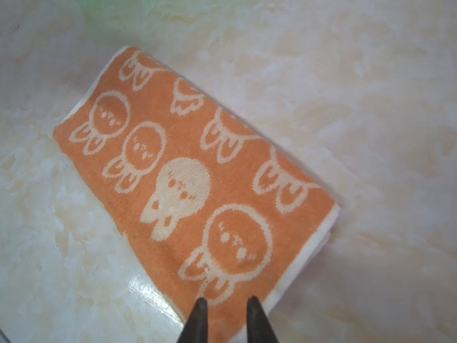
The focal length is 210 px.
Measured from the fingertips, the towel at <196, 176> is 3.8 inches away.
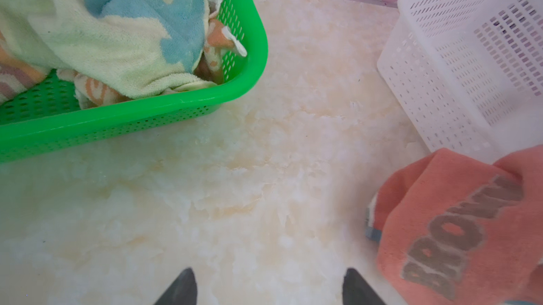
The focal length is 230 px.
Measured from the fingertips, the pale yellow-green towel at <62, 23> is 8.4 inches away.
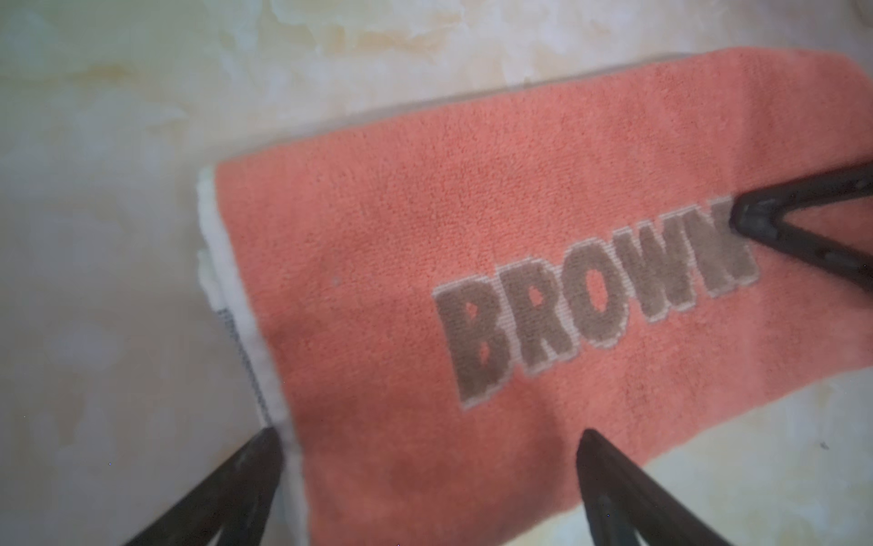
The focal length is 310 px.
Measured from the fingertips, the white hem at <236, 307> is 2.8 inches away.
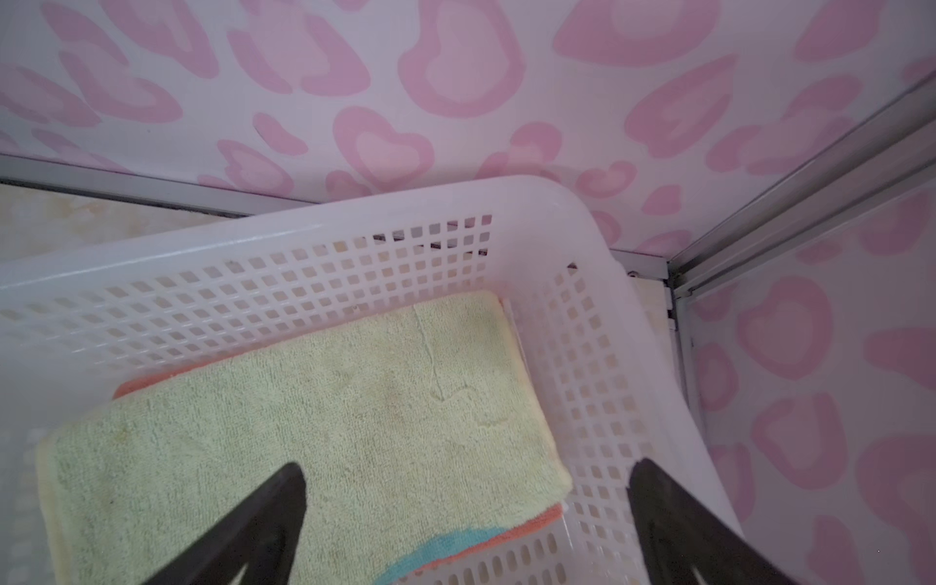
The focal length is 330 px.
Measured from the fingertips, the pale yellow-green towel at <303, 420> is 5.2 inches away.
